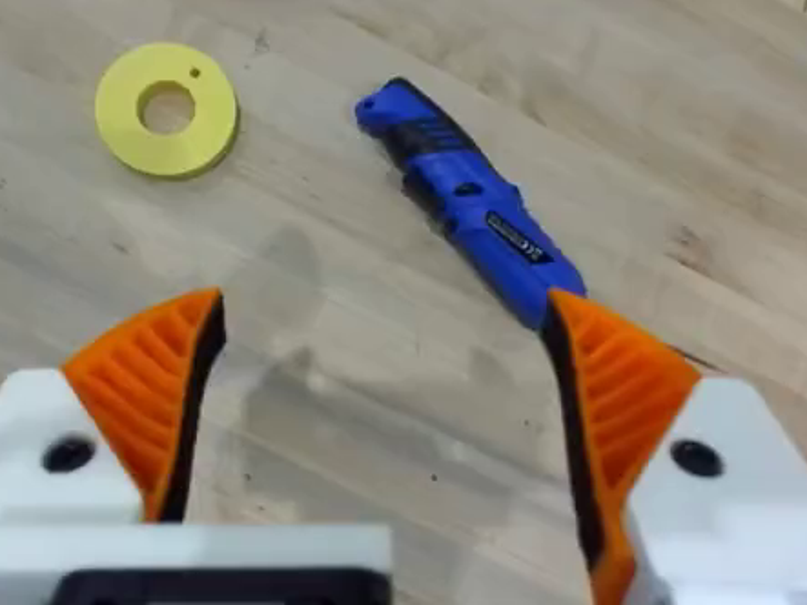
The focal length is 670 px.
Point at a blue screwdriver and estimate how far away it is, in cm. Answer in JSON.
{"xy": [476, 205], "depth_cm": 42.3}
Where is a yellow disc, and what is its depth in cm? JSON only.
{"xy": [166, 110], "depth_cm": 44.4}
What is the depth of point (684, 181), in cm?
48.9
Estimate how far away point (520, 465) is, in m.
0.45
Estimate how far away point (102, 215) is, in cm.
43.3
